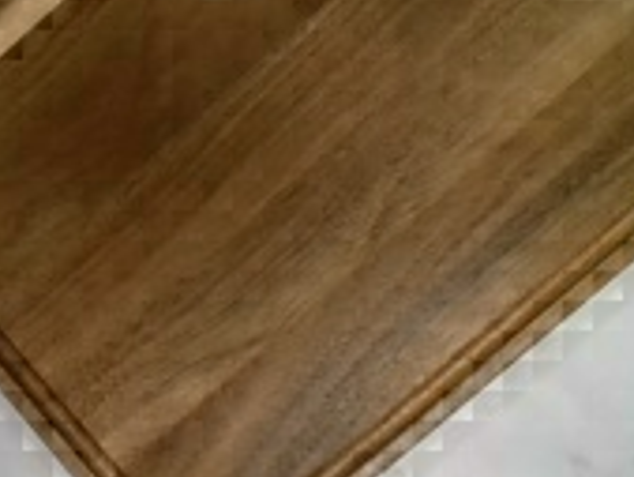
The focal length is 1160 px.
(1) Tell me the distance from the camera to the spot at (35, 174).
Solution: 17.8 in
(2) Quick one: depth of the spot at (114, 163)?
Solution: 17.8 in
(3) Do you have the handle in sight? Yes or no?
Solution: no
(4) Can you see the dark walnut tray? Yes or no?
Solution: yes
